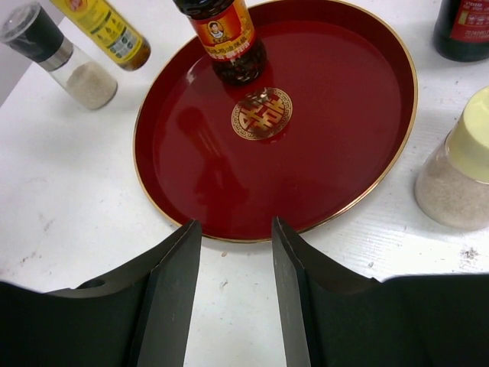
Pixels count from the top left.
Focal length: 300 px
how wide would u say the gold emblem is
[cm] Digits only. 7.0
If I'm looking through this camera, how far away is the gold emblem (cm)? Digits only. 33.3
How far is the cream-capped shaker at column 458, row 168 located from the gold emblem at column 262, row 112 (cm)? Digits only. 20.3
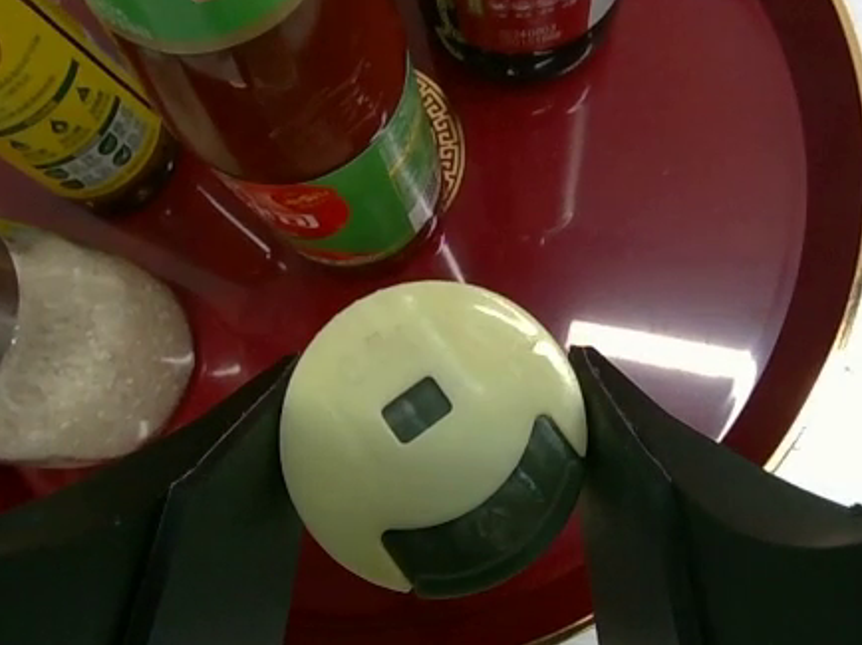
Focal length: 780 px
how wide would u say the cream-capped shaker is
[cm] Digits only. 4.7
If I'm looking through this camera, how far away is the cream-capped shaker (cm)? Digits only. 12.0
